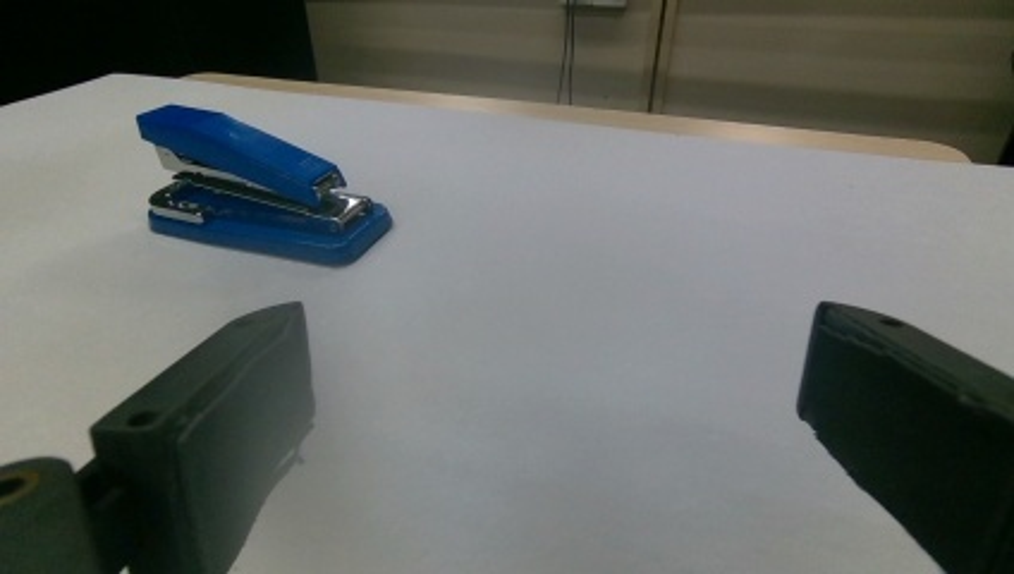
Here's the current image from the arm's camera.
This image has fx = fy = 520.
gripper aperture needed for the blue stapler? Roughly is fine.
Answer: 0.06 meters.
